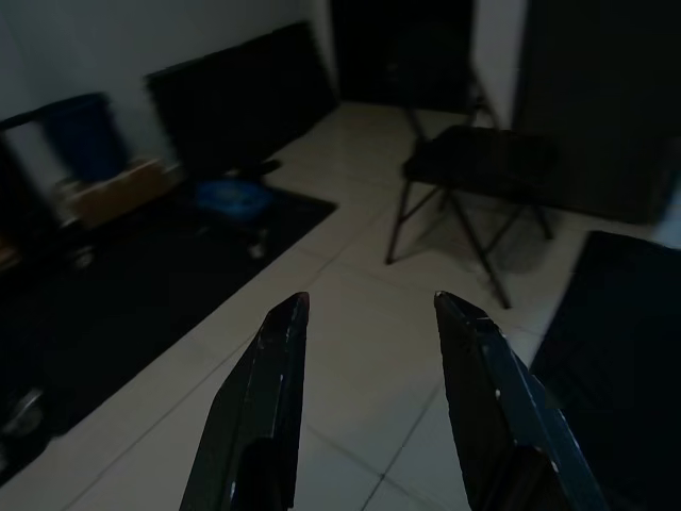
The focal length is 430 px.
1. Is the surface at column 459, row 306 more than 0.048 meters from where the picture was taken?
yes
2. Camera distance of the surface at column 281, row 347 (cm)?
Roughly 8.2 centimeters from the viewpoint.
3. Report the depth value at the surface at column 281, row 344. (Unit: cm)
8.3 centimeters from the camera.
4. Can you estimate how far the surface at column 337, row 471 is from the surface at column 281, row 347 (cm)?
About 96.9 centimeters.
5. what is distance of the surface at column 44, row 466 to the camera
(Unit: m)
Approximately 1.000 meters.
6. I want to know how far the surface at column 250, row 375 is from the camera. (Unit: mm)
77 millimeters or so.
